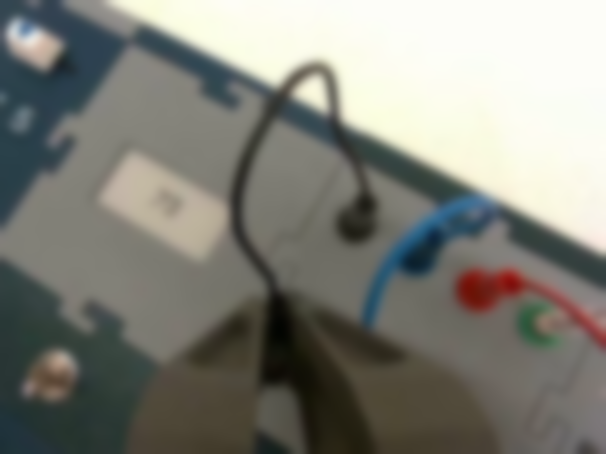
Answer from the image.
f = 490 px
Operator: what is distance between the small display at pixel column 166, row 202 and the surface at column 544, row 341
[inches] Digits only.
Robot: 5.5
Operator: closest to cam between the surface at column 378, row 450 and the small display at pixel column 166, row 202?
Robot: surface at column 378, row 450
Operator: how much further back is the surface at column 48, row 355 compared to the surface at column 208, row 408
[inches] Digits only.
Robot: 3.6
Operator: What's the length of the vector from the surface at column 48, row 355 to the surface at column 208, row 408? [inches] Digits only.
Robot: 4.8
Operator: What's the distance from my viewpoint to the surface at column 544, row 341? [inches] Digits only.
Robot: 6.7
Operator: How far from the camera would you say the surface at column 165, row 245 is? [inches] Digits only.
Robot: 6.9
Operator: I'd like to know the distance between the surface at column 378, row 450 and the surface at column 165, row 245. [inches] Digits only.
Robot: 4.8
